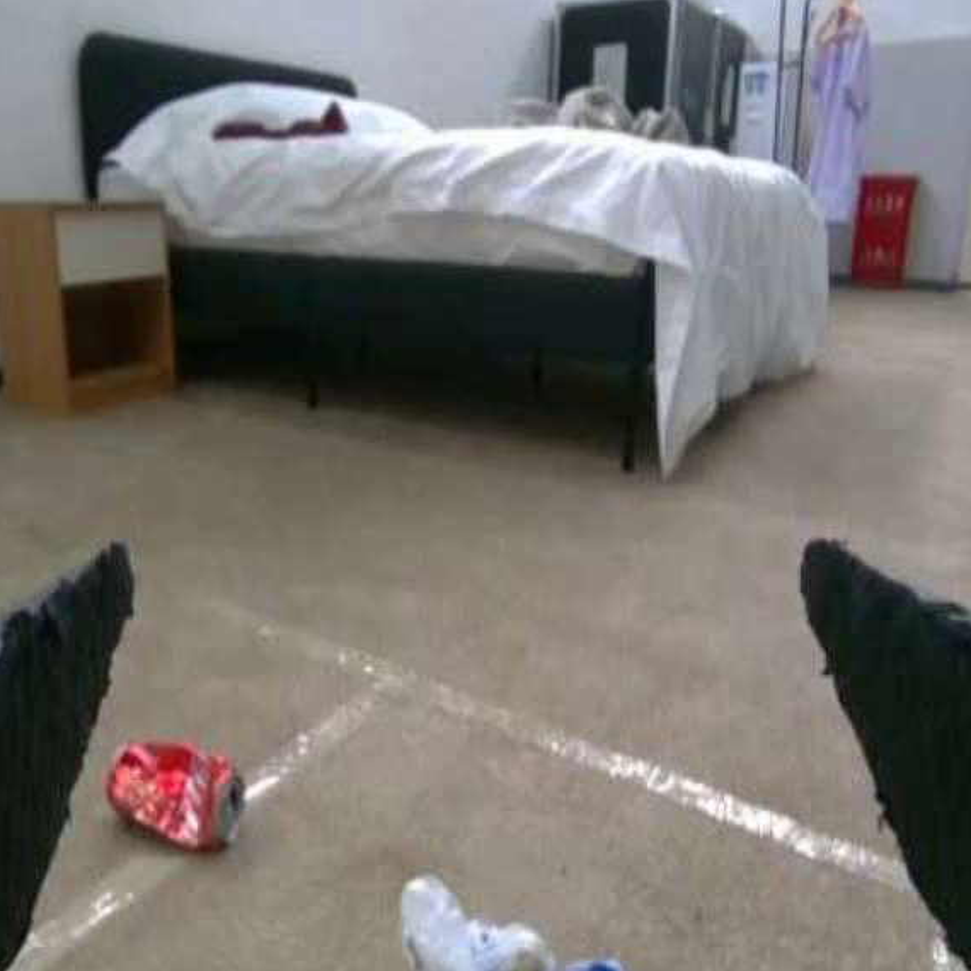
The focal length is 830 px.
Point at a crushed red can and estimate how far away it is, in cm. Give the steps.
Position in the image: (178, 789)
Opposite edges: (109, 770), (240, 812)
Apparent size = √((240 - 109)² + (812 - 770)²) = 138 px
True size ≈ 14.2 cm
Distance from the camera = focal length · true size / apparent size = 830 · 14.2 / 138 = 85.4 cm
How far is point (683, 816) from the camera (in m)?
0.852
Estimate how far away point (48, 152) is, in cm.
268.6
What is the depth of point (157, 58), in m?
2.943
